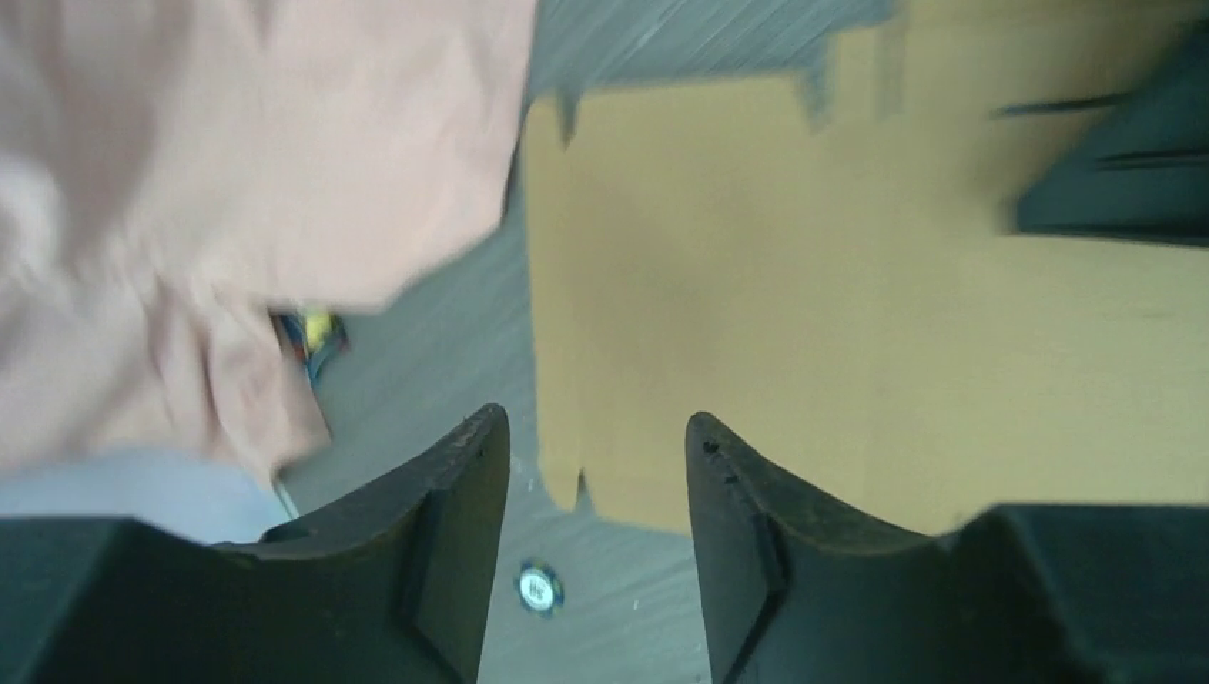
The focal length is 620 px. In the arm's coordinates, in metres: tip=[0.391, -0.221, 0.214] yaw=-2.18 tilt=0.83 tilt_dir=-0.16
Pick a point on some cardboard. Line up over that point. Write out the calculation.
Cardboard: at (791, 285)
Spot straight below the gripper: (760, 329)
Gap right in the picture ≈ 0.016 m
Gap up in the picture ≈ 0.023 m
Picture right, in the arm's axes = (cos(yaw), sin(yaw)) = (cos(-2.18), sin(-2.18)) = (-0.572, -0.820)
Picture up, in the arm's axes = (-sin(yaw), cos(yaw)) = (0.820, -0.572)
Move = gap right · picture right + gap up · picture up = 0.016 · (-0.572, -0.820) + 0.023 · (0.820, -0.572) = (0.010, -0.026) m
New position = tip + move = (0.391, -0.221) + (0.010, -0.026) = (0.401, -0.247) m
Length of the move = √(0.010² + (-0.026)²) = 0.028 m
Already lined up (within 0.02 m)? 0.028 ≥ 0.02, so no
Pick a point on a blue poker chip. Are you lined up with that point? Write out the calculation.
Blue poker chip: at (539, 584)
Spot straight below the gripper: (760, 329)
Gap right in the picture ≈ -0.146 m
Gap up in the picture ≈ -0.186 m
Picture right, in the arm's axes = (cos(yaw), sin(yaw)) = (cos(-2.18), sin(-2.18)) = (-0.572, -0.820)
Picture up, in the arm's axes = (-sin(yaw), cos(yaw)) = (0.820, -0.572)
Move = gap right · picture right + gap up · picture up = -0.146 · (-0.572, -0.820) + (-0.186) · (0.820, -0.572) = (-0.069, 0.226) m
New position = tip + move = (0.391, -0.221) + (-0.069, 0.226) = (0.322, 0.005) m
Length of the move = √((-0.069)² + 0.226²) = 0.236 m
Lined up (within 0.02 m)? 0.236 ≥ 0.02, so no
